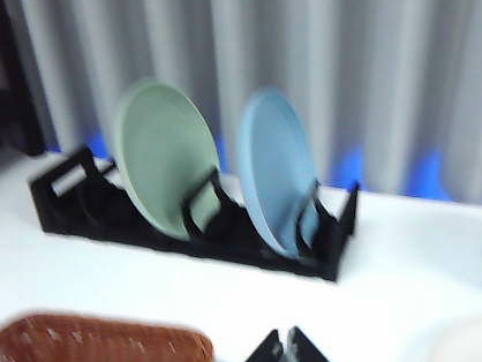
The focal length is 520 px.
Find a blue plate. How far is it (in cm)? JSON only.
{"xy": [275, 158], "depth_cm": 62.5}
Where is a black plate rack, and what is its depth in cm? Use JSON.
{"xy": [96, 210], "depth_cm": 70.0}
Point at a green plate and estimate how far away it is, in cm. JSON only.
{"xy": [165, 152], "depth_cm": 66.4}
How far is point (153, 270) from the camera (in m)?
0.638
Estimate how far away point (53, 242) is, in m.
0.687
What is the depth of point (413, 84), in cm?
68.1
